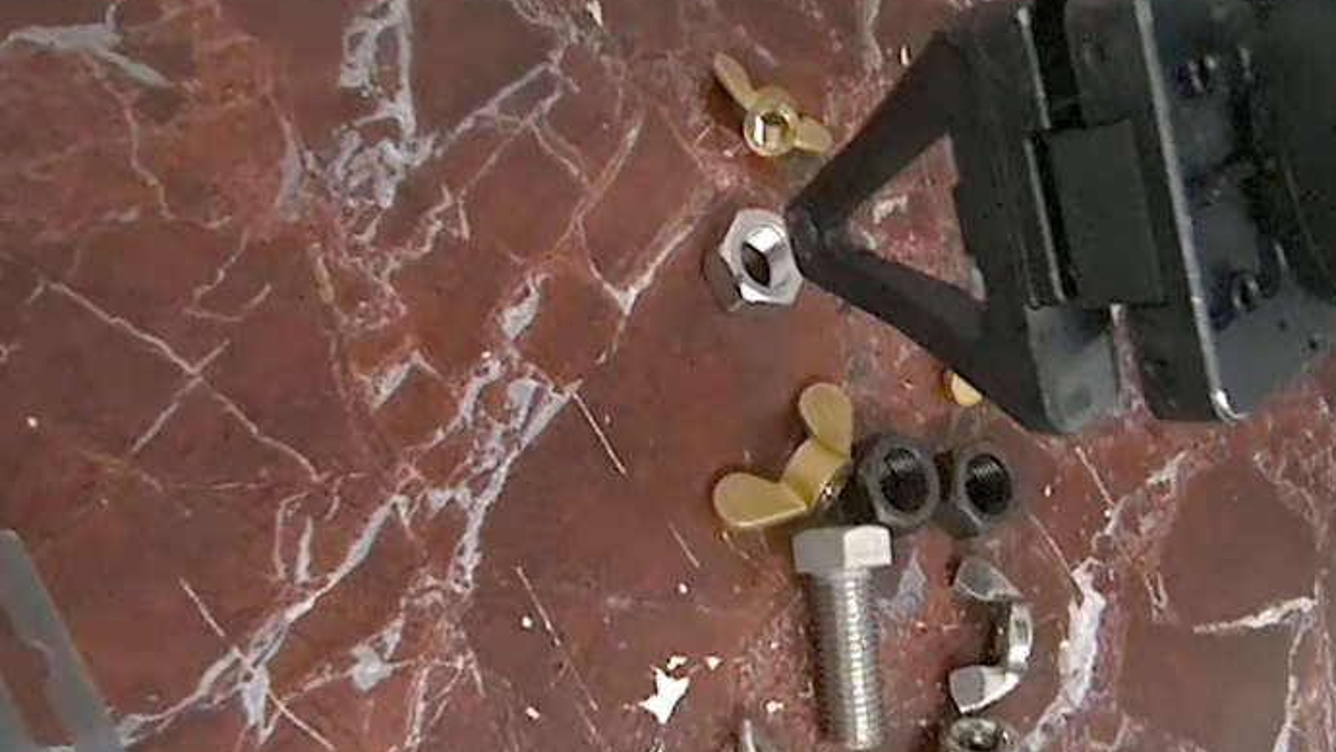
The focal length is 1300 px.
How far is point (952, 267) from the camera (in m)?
0.38
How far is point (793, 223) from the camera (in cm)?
27.2
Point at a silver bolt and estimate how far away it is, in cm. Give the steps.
Pixel: (838, 555)
Opposite edges: (839, 527), (871, 749)
Apparent size = sqrt((871 - 839)^2 + (749 - 527)^2) = 224 px
True size: about 5.2 cm
Distance from the camera = focal length * true size / apparent size = 1300 * 5.2 / 224 = 30.2 cm
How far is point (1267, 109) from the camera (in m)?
0.20
